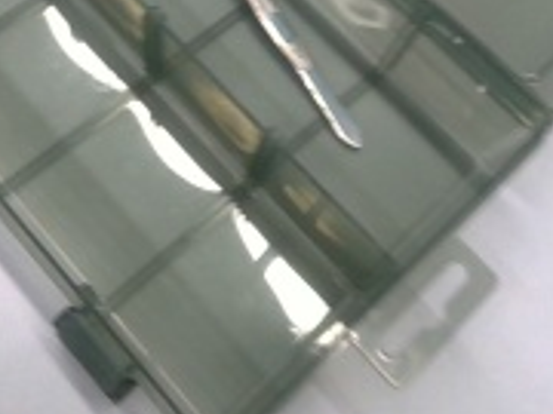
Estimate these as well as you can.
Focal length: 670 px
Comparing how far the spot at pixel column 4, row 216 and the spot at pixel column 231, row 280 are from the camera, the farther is the spot at pixel column 231, row 280.
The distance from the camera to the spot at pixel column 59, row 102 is 21 cm.
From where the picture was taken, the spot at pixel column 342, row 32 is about 23 cm away.
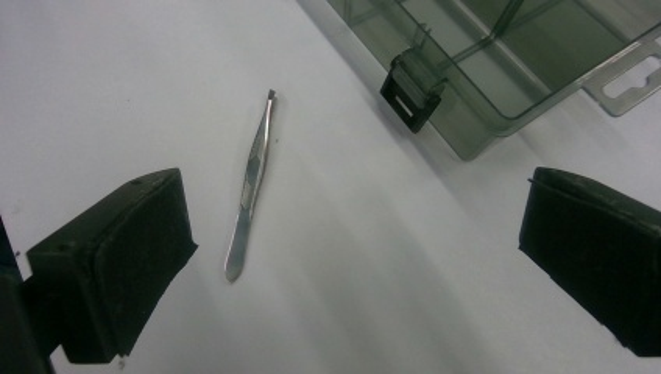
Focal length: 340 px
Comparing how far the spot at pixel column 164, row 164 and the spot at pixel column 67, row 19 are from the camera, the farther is the spot at pixel column 67, row 19.
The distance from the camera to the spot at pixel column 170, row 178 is 8 cm.
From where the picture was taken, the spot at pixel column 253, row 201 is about 15 cm away.
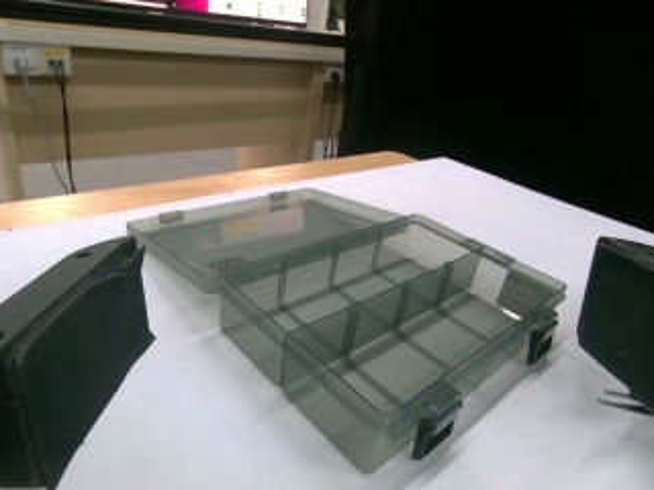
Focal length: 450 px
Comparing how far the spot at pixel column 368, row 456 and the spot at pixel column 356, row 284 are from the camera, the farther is the spot at pixel column 356, row 284.
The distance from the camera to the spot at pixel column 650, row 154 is 74 cm.
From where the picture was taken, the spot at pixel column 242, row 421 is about 22 cm away.
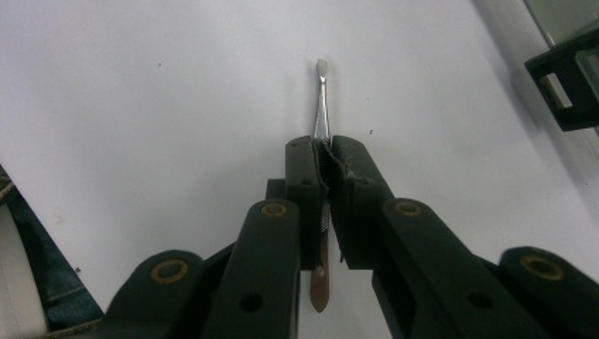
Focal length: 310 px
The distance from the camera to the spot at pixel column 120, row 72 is 11 cm.
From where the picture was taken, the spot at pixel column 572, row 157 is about 11 cm away.
